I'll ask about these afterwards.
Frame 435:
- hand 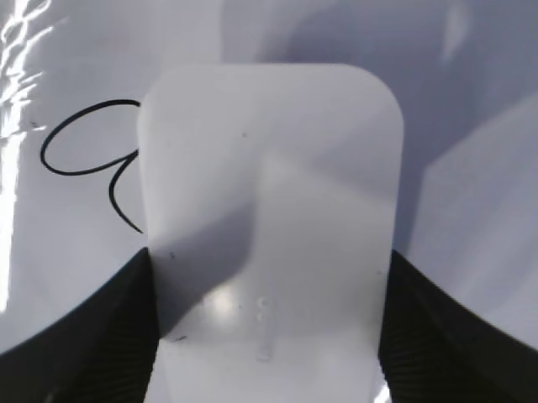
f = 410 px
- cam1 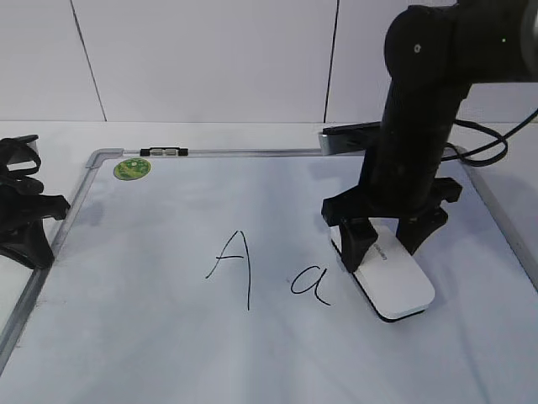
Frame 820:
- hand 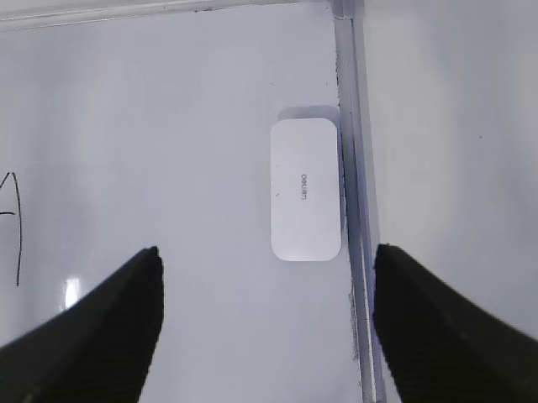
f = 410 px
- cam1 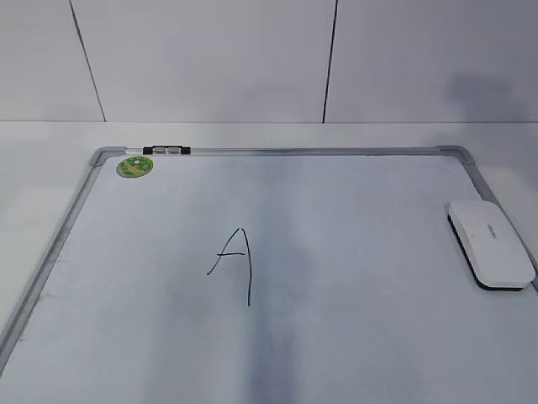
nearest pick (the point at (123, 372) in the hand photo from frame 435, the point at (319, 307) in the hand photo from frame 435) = point at (123, 372) in the hand photo from frame 435
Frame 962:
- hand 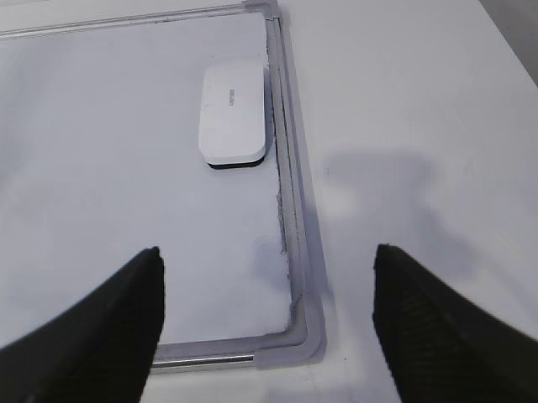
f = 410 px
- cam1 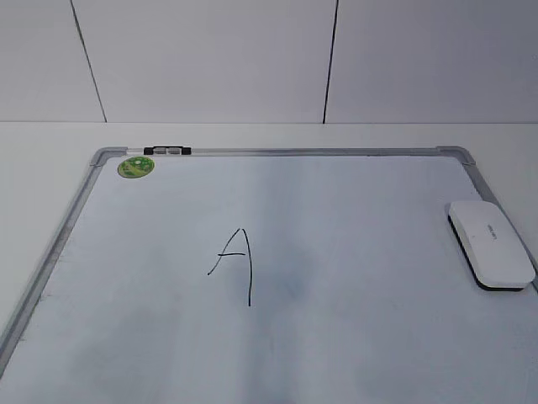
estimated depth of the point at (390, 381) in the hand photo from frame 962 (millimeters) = 278
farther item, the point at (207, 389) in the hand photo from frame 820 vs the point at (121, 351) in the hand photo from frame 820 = point at (207, 389) in the hand photo from frame 820
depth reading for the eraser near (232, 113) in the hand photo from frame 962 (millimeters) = 395
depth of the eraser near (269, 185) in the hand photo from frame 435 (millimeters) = 103
